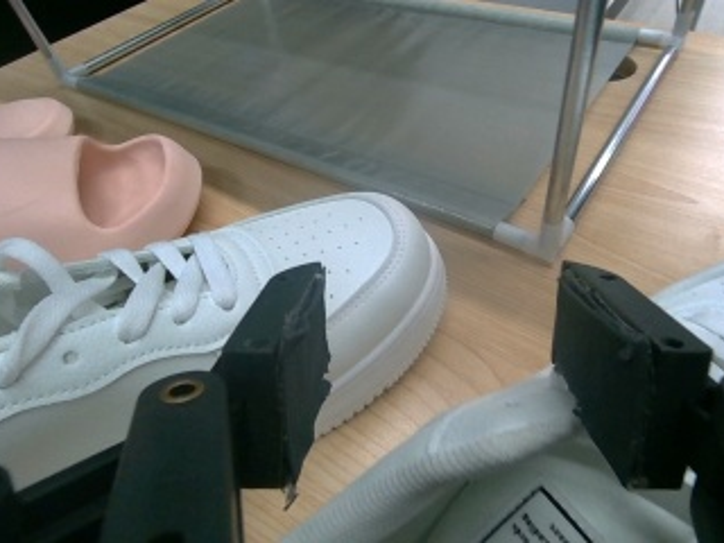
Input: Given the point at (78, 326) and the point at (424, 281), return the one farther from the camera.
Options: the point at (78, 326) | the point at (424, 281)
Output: the point at (424, 281)
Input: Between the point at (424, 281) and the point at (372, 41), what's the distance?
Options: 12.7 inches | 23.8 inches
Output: 12.7 inches
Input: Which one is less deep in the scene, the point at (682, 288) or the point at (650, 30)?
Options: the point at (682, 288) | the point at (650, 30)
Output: the point at (682, 288)
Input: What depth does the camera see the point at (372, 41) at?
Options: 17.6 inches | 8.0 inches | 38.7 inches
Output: 17.6 inches
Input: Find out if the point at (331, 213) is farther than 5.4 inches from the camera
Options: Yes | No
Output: Yes
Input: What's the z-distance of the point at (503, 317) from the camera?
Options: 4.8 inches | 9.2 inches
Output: 9.2 inches
